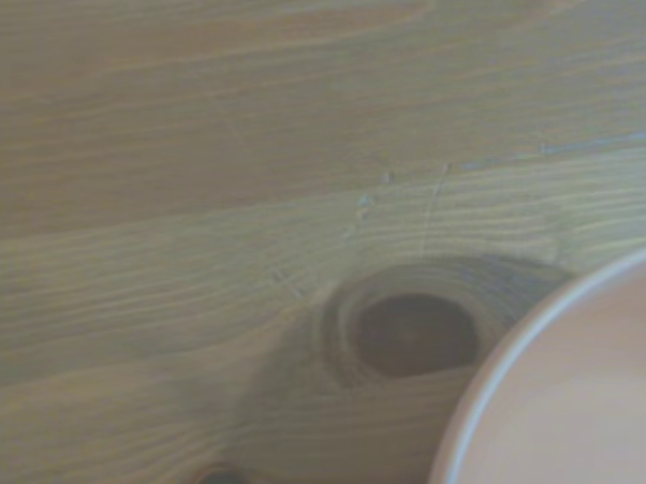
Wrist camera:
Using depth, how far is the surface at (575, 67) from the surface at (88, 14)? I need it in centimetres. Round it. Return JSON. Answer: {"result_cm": 13}
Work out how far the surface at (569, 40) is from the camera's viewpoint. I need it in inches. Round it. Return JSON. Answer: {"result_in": 7}
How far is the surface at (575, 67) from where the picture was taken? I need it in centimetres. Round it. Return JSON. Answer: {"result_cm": 19}
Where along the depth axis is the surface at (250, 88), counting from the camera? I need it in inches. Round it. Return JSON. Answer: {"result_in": 7}
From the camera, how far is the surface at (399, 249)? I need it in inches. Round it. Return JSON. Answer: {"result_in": 7}
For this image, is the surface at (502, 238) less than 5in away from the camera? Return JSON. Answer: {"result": false}
